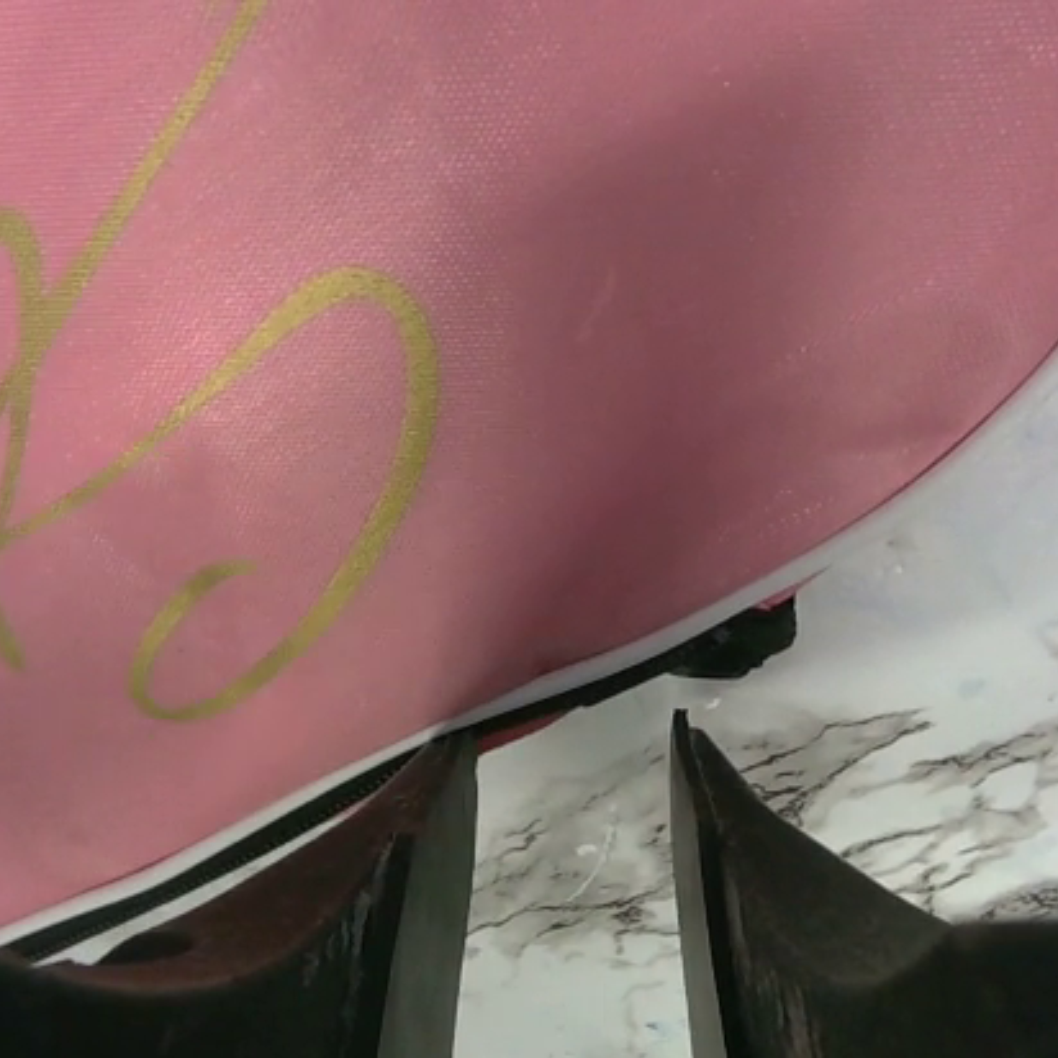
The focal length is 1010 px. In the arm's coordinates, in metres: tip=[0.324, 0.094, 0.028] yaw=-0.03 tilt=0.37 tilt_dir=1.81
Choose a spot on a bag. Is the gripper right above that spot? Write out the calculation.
Bag: at (301, 386)
Where the gripper would land: (580, 716)
Error right in the picture ~ -0.030 m
Error up in the picture ~ 0.056 m
Picture right, in the arm's axes = (cos(yaw), sin(yaw)) = (cos(-0.03), sin(-0.03)) = (1.000, -0.030)
Picture up, in the arm's axes = (-sin(yaw), cos(yaw)) = (0.030, 1.000)
Move = error right * picture right + error up * picture up = -0.030 * (1.000, -0.030) + 0.056 * (0.030, 1.000) = (-0.028, 0.057) m
Goal = tip + move = (0.324, 0.094) + (-0.028, 0.057) = (0.296, 0.151) m
Distance to move = sqrt((-0.028)**2 + 0.057**2) = 0.064 m
Lined up (within 0.02 m)? 0.064 >= 0.02, so no
